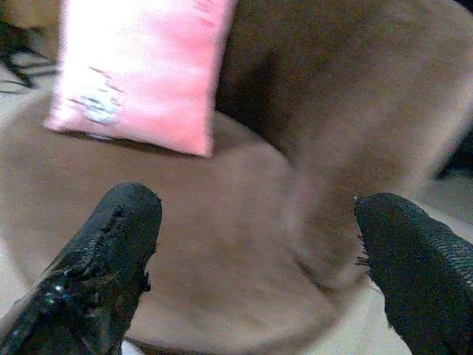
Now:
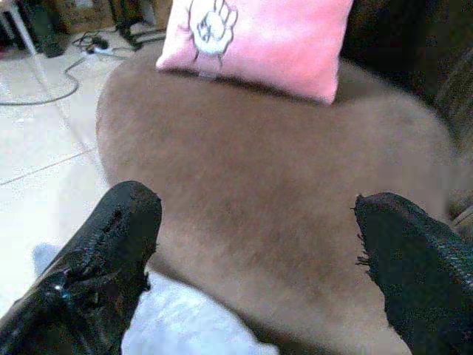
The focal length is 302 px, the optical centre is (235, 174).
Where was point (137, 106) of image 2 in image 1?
[29, 168]
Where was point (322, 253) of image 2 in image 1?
[195, 282]
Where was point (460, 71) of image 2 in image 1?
[295, 130]
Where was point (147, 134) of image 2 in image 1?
[42, 196]
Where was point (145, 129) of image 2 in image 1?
[39, 191]
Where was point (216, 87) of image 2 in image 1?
[107, 148]
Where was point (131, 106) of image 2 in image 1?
[23, 168]
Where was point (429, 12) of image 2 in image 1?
[273, 86]
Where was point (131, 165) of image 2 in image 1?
[26, 227]
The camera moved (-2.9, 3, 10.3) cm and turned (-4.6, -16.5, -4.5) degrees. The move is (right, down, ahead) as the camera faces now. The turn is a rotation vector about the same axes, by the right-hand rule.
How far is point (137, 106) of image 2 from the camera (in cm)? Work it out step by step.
Same point in image 1: (29, 168)
Lens distortion: small
With the camera's turn undone = (29, 168) rotated by (4.6, 16.5, 4.5) degrees = (139, 135)
Shift in y = 135 − 106 = 29 px
Pixels from centre = 135 − 174 = -39 px
Depth = (focal length × move down − pixels from centre × move ahead) ÷ shift = (302 × 3 − (-39) × 10.3) ÷ 29 = (906 − (-401.7)) ÷ 29 = 1307.7 ÷ 29 = 45.1 cm
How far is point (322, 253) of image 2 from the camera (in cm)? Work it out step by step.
Same point in image 1: (195, 282)
Lens distortion: small
With the camera's turn undone = (195, 282) rotated by (4.6, 16.5, 4.5) degrees = (275, 255)
Shift in x = 275 − 322 = -47 px
Pixels from centre = 275 − 235 = 40 px
Depth = (focal length × move right − pixels from centre × move ahead) ÷ shift = (302 × (-2.9) − 40 × 10.3) ÷ (-47) = (-875.8 − 412) ÷ (-47) = -1287.8 ÷ (-47) = 27.4 cm
